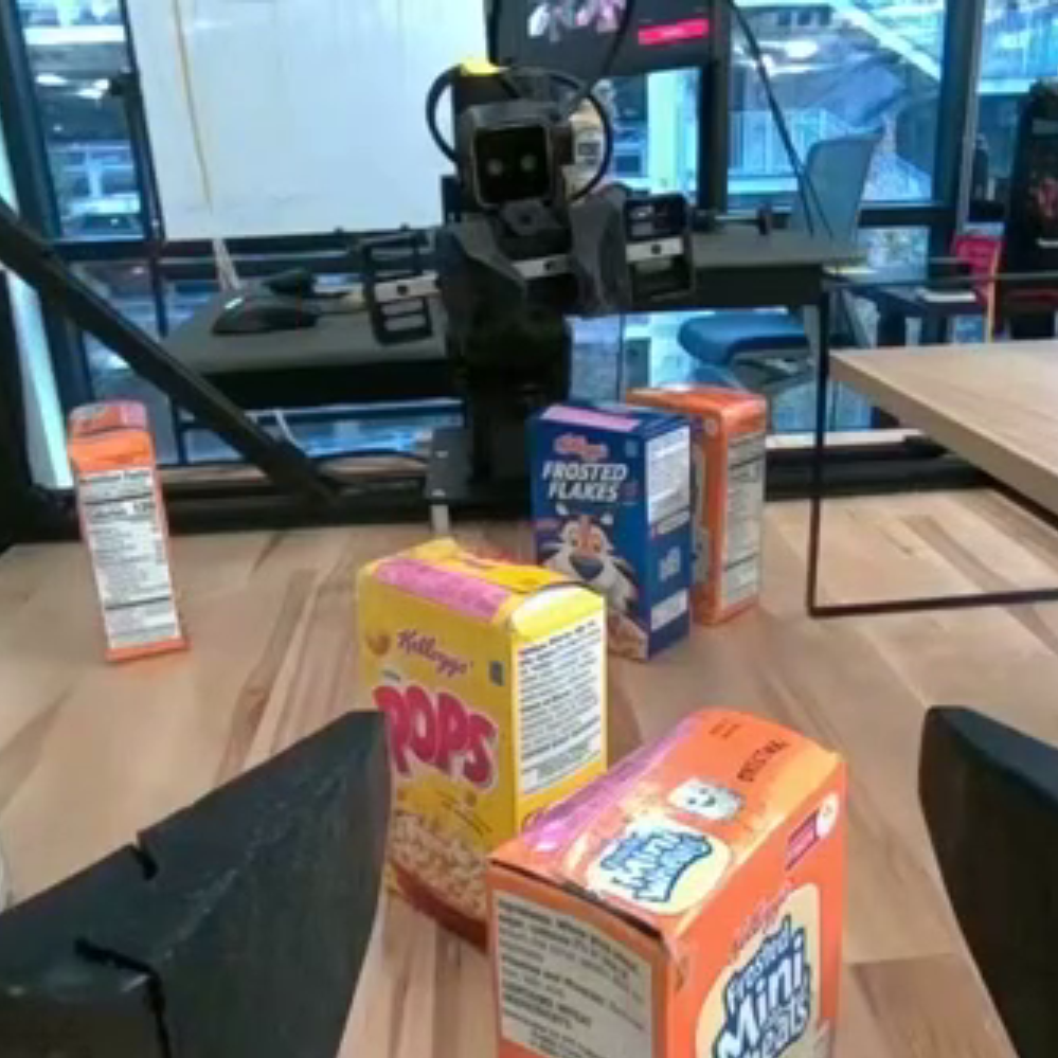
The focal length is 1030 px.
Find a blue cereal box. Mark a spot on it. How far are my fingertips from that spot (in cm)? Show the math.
Where the fingertips would meet: at (668, 749), depth ≈ 10.9 cm
Blue cereal box: at (608, 449), depth ≈ 49.9 cm
Forward = object depth - fingertip depth = 49.9 - 10.9 = 39.0 cm
Right of the fingertips ≈ 0.9 cm
Down from the fingertips ≈ -7.9 cm
Straight-line distance = √(forward² + right² + down²) = √(39.0² + 0.9² + (-7.9)²) = 39.8 cm
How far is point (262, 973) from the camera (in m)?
0.074
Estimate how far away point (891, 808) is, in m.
0.408
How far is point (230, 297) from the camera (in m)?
1.424
